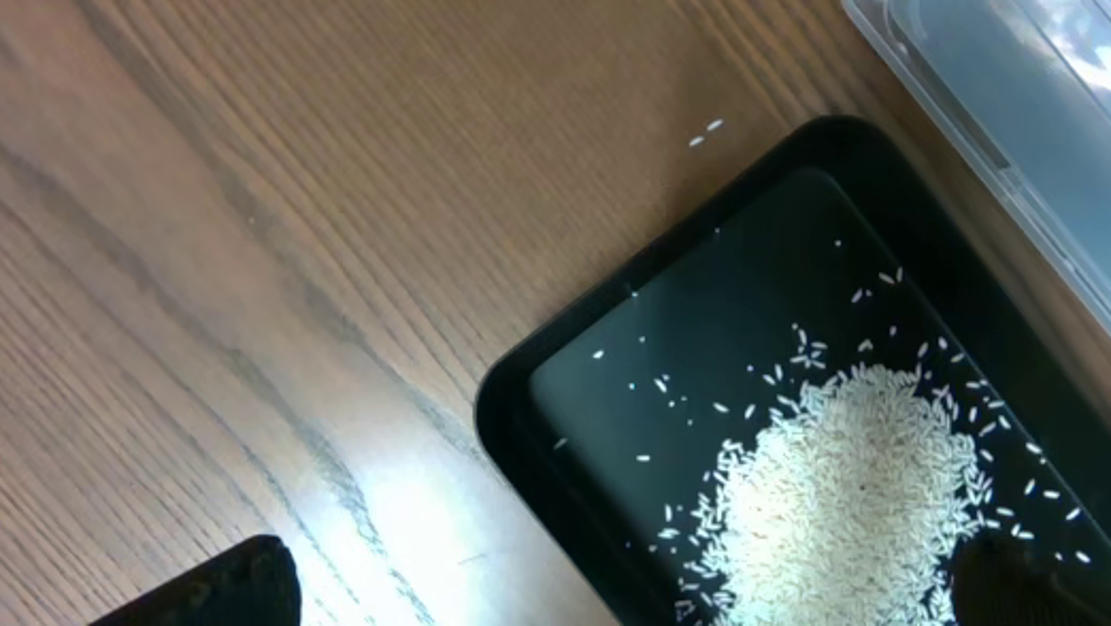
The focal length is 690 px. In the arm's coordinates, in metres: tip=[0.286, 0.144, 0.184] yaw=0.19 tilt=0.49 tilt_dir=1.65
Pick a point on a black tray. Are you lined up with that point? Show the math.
Black tray: pixel (824, 218)
Going straight down, the gripper lands at: (590, 423)
Error right in the image: about 0.097 m
Error up in the image: about 0.085 m
Image right, in the arm's axes = (cos(yaw), sin(yaw)) = (cos(0.19), sin(0.19)) = (0.982, 0.189)
Image up, in the arm's axes = (-sin(yaw), cos(yaw)) = (-0.189, 0.982)
Move = error right * image right + error up * image up = 0.097 * (0.982, 0.189) + 0.085 * (-0.189, 0.982) = (0.079, 0.102) m
Goal = tip + move = (0.286, 0.144) + (0.079, 0.102) = (0.365, 0.246) m
Length of the move = sqrt(0.079^2 + 0.102^2) = 0.129 m
Lined up (within 0.02 m)? 0.129 >= 0.02, so no
